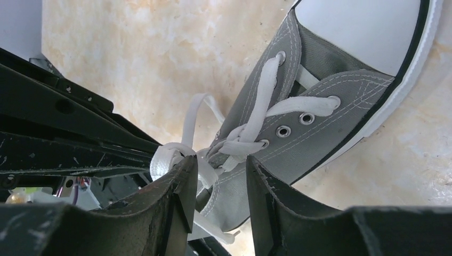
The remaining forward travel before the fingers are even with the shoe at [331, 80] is 2cm.
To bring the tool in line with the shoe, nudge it right.
